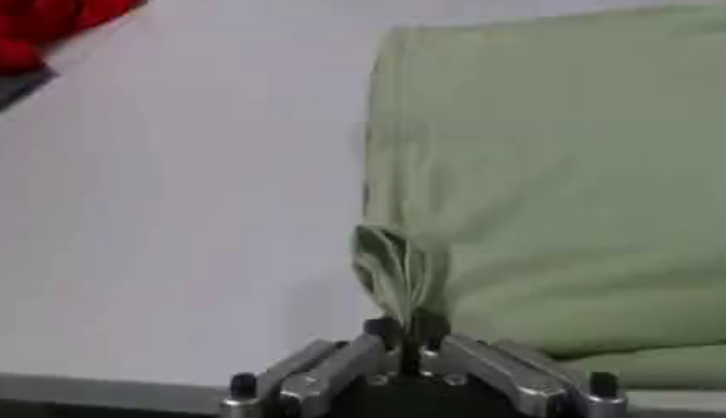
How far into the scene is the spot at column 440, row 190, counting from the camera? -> approx. 28.4 cm
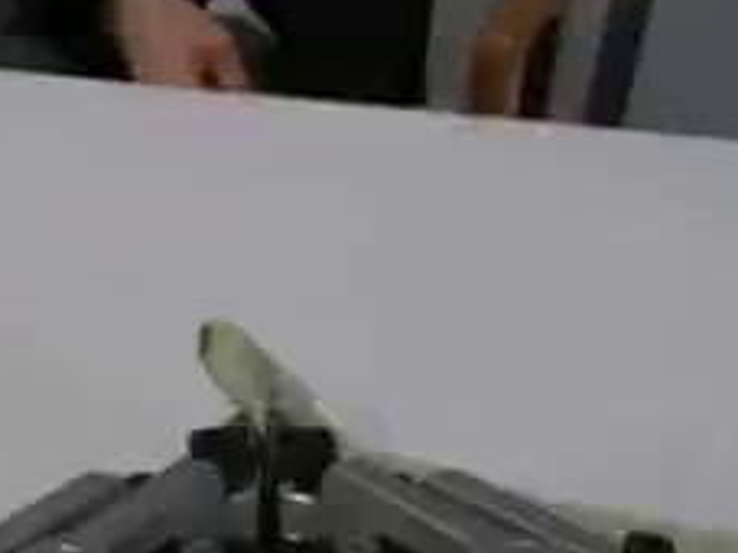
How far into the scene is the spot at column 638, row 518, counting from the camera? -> approx. 31.6 cm
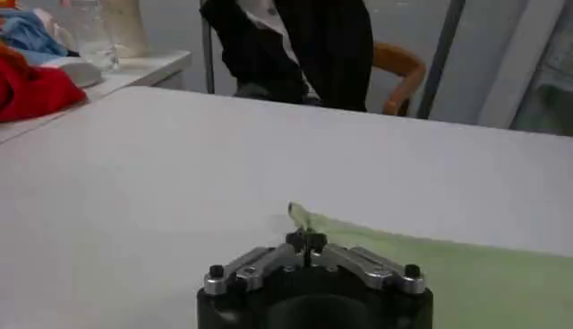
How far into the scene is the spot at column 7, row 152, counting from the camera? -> approx. 26.2 cm
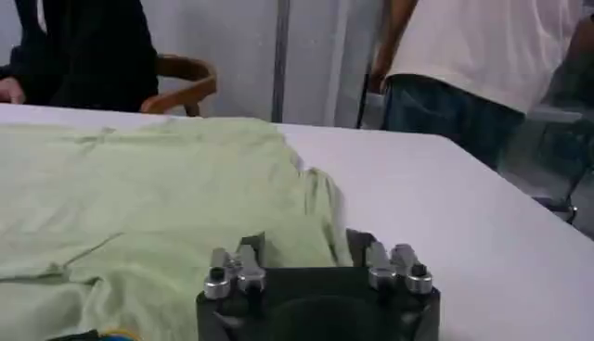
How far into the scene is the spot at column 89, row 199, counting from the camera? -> approx. 29.5 cm
